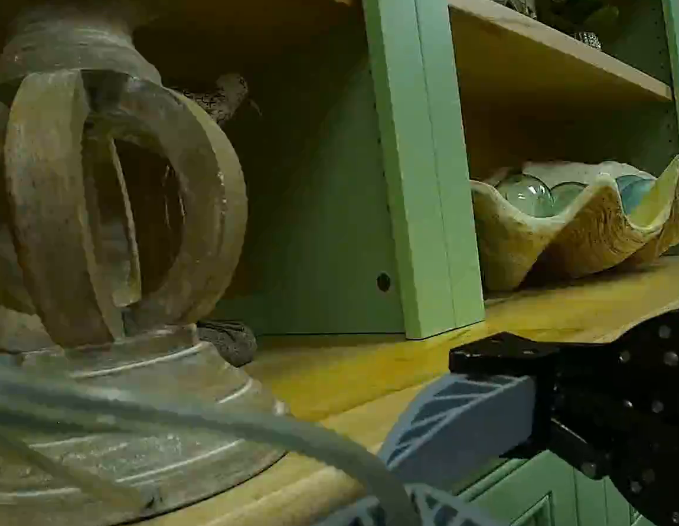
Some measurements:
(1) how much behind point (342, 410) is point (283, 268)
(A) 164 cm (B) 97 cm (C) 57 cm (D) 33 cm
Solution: (D) 33 cm
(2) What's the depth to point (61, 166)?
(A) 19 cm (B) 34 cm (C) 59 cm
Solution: (A) 19 cm
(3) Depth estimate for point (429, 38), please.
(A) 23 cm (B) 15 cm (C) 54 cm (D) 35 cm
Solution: (C) 54 cm
